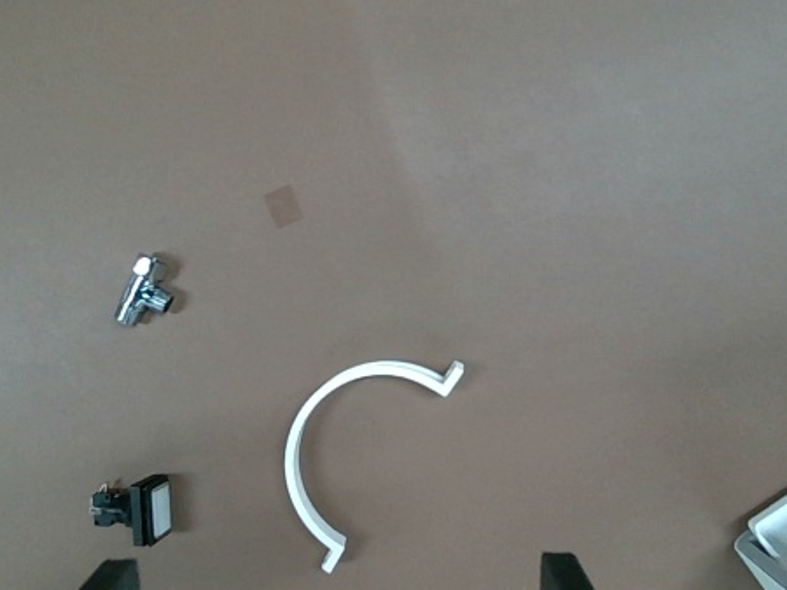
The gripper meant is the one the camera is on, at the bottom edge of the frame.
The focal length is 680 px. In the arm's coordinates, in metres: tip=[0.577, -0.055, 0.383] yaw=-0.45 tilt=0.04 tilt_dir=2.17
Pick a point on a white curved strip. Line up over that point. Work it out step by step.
White curved strip: at (441, 384)
Where the gripper would land: (393, 359)
Gap right in the picture ≈ 0.038 m
Gap up in the picture ≈ -0.017 m
Picture right, in the arm's axes = (cos(yaw), sin(yaw)) = (cos(-0.45), sin(-0.45)) = (0.900, -0.435)
Picture up, in the arm's axes = (-sin(yaw), cos(yaw)) = (0.435, 0.900)
Move = gap right × picture right + gap up × picture up = 0.038 × (0.900, -0.435) + (-0.017) × (0.435, 0.900) = (0.027, -0.032) m
Goal = tip + move = (0.577, -0.055) + (0.027, -0.032) = (0.604, -0.087) m
Distance to move = √(0.027² + (-0.032)²) = 0.042 m
Lined up to begin with (within 0.02 m)? 0.042 ≥ 0.02, so no
